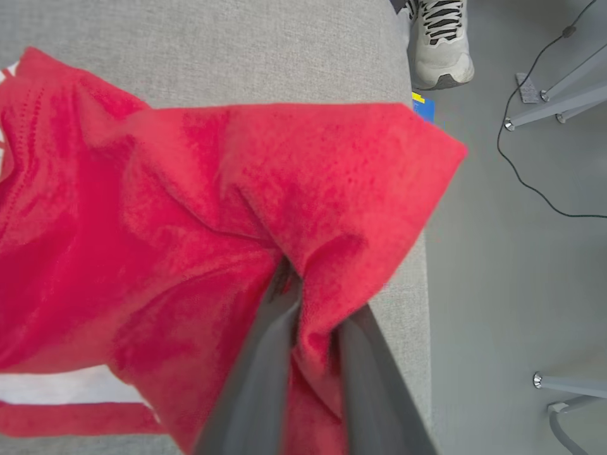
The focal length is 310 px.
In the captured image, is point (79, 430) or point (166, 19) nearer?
point (79, 430)

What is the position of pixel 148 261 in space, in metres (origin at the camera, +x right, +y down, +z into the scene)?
(-0.069, 0.015, 0.138)

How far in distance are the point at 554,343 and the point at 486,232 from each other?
16.58 inches

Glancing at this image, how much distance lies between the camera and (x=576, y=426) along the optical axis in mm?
964

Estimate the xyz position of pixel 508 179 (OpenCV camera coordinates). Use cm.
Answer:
(68.2, -16.1, 103.0)

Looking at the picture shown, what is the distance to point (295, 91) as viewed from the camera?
0.23 metres

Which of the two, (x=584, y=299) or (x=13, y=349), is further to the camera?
(x=584, y=299)

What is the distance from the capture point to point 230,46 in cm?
21.4

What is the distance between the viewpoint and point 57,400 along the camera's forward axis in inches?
5.75

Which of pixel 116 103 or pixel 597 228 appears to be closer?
pixel 116 103

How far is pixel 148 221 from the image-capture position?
5.33 inches

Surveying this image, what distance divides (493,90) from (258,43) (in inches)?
44.86

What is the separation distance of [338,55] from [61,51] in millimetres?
192

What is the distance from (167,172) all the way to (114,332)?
7.8cm

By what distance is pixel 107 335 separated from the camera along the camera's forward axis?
5.54 inches

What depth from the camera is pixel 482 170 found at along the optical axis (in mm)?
988

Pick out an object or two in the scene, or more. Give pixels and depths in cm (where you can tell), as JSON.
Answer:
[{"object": "cable", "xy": [542, 196]}, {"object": "garment", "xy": [151, 240], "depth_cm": 13.6}]

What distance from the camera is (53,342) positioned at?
0.457 ft
